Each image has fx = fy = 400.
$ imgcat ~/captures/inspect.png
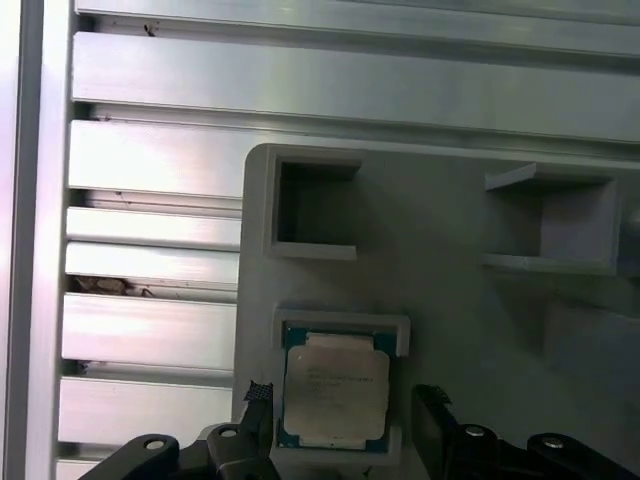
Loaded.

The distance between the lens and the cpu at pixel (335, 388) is 163 mm.
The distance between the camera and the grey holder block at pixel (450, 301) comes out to 177 mm.
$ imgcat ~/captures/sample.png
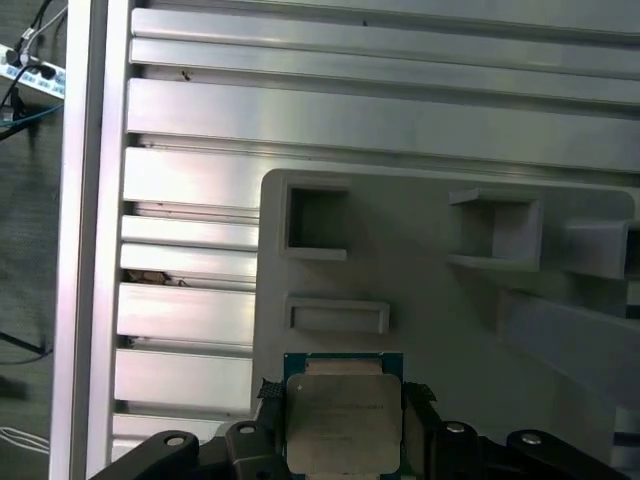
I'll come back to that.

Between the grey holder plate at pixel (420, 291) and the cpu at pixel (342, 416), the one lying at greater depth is the grey holder plate.
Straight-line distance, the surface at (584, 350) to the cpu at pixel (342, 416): 100 mm.
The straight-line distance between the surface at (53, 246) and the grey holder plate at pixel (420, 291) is 1121 mm.
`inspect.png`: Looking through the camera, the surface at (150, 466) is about 92 mm away.
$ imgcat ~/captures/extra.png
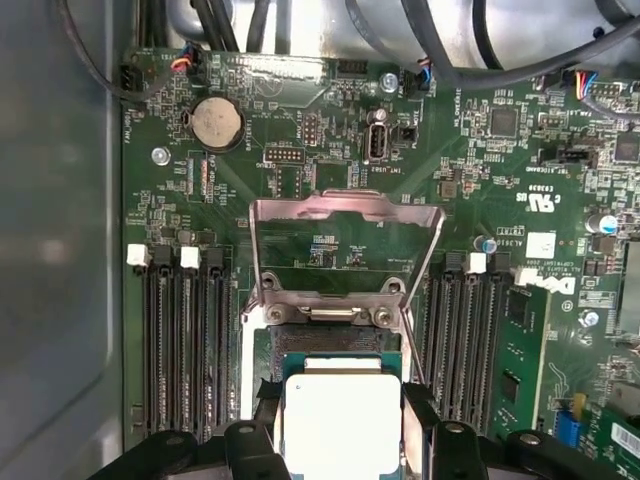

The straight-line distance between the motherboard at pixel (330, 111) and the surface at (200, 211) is 71 mm.
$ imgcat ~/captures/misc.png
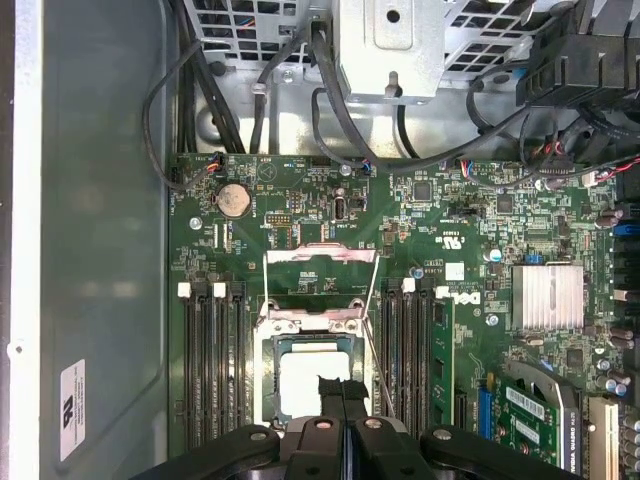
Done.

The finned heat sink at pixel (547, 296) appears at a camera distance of 264 mm.
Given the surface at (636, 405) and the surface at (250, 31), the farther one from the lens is the surface at (636, 405).
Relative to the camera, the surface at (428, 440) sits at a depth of 108 mm.
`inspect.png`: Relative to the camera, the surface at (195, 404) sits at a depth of 184 mm.
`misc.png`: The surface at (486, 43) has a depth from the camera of 237 mm.
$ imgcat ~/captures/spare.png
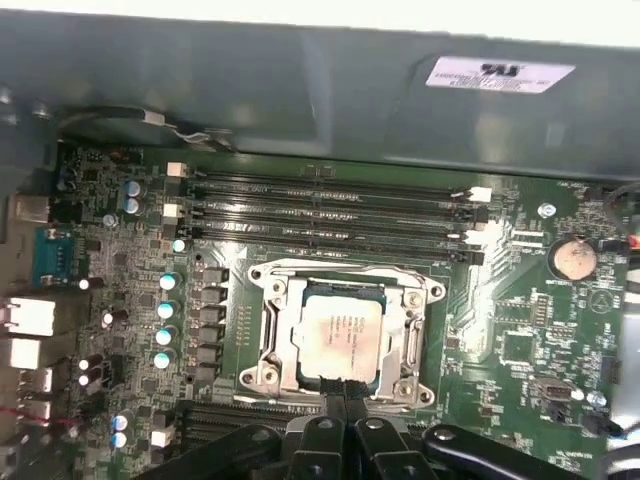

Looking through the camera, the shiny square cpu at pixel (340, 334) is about 203 mm away.
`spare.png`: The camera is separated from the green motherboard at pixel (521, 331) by 207 mm.
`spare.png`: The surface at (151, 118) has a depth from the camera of 166 mm.
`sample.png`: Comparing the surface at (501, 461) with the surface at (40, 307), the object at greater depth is the surface at (40, 307).
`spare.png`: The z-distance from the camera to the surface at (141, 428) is 218 mm.
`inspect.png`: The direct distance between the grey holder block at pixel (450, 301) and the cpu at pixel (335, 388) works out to 64 mm.
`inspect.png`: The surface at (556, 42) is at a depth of 180 mm.
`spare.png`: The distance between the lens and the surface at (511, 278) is 206 mm.
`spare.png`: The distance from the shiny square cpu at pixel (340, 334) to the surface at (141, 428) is 124 mm.
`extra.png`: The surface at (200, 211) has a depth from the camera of 172 mm.
